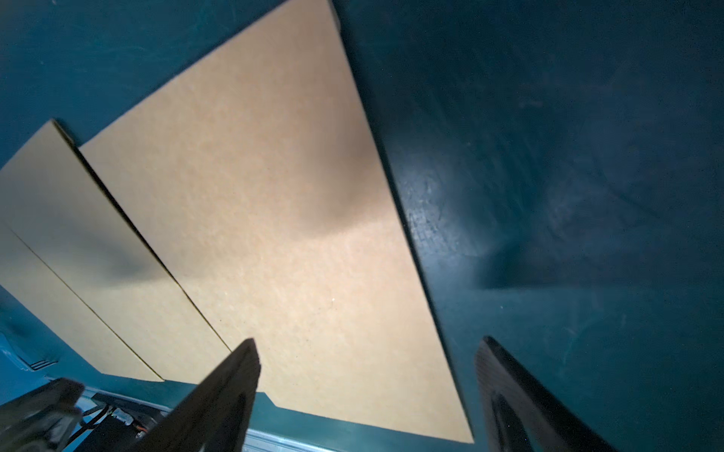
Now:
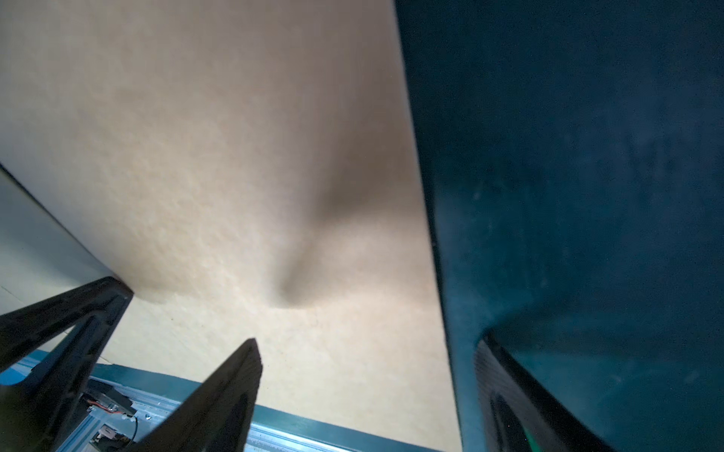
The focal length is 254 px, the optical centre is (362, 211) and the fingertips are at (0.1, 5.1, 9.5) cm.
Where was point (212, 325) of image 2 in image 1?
[252, 319]
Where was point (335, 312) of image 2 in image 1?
[345, 293]
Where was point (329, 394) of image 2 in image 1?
[348, 382]
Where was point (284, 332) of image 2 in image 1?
[308, 317]
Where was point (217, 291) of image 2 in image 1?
[258, 285]
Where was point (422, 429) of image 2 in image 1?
[431, 413]
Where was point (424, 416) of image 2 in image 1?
[430, 396]
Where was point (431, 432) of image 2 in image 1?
[440, 415]
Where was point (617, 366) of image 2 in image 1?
[565, 317]
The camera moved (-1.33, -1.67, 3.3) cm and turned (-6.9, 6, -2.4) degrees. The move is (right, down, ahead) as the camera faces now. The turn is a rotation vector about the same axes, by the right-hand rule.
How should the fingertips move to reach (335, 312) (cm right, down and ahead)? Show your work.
In image 1: (345, 293)
Lens distortion: small
With the camera's turn undone = (345, 293) rotated by (6.9, -6, 2.4) degrees = (316, 260)
Disparity in y = 260 − 312 = -52 px
Pixels from centre = 260 − 211 = 49 px
Depth = (focal length × move down − pixels from centre × move ahead) / disparity = (254 × (-1.67) − 49 × 3.3) / (-52) = (-424.18 − 161.7) / (-52) = -585.88 / (-52) = 11.3 cm
Right of the camera ≈ -1.2 cm
Down from the camera ≈ 4.2 cm
From the fingertips = (right, down, depth) − fingertips = (-1.2, 4.2, 11.3) − (0.1, 5.1, 9.5) = (-1.3, -0.9, 1.8) cm
Between the fingers? no
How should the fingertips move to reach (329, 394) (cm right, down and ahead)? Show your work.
In image 1: (348, 382)
Lens distortion: small
With the camera's turn undone = (348, 382) rotated by (6.9, -6, 2.4) degrees = (317, 341)
Disparity in y = 341 − 394 = -53 px
Pixels from centre = 341 − 211 = 130 px
Depth = (focal length × move down − pixels from centre × move ahead) / disparity = (254 × (-1.67) − 130 × 3.3) / (-53) = (-424.18 − 429) / (-53) = -853.18 / (-53) = 16.1 cm
Right of the camera ≈ -2.1 cm
Down from the camera ≈ 10.8 cm
From the fingertips = (right, down, depth) − fingertips = (-2.1, 10.8, 16.1) − (0.1, 5.1, 9.5) = (-2.2, 5.7, 6.6) cm
Between the fingers? no
